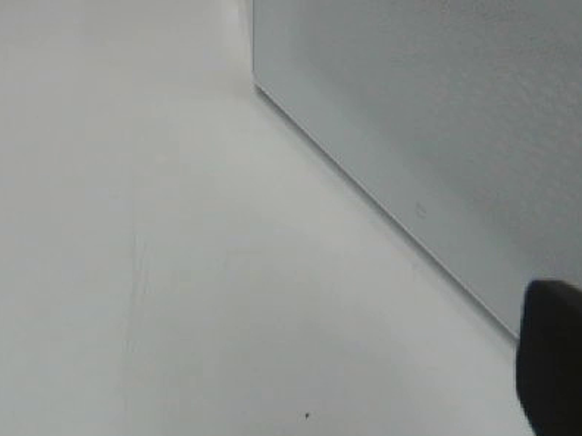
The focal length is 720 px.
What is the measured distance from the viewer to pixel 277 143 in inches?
20.42

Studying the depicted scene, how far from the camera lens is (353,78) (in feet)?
1.407

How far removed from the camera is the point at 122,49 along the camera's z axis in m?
0.576

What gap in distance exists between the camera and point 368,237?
1.549 ft

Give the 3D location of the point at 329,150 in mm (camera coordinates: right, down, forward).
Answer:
(27, -46, 498)

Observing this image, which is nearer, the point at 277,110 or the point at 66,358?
the point at 66,358

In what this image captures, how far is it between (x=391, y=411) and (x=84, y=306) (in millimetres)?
187

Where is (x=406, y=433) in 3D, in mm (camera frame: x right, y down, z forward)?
(60, 113, 397)

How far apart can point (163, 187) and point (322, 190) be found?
10.8cm

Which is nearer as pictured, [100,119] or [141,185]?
[141,185]

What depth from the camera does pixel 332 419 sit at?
0.399 meters

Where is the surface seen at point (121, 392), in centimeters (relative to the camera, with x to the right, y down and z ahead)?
(-9.3, 9.6, 40.2)

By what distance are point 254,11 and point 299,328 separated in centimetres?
21.6

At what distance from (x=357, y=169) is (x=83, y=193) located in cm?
18.5

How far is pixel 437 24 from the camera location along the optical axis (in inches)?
13.75

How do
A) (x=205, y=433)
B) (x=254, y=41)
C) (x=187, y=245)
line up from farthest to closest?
(x=254, y=41) > (x=187, y=245) > (x=205, y=433)

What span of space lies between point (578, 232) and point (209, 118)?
28.1cm

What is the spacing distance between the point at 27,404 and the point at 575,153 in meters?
0.304

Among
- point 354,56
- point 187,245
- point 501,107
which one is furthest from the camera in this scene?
point 187,245

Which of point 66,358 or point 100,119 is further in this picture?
point 100,119

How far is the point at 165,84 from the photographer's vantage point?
553 mm

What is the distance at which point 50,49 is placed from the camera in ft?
1.878

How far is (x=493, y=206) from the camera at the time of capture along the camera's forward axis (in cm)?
38.0
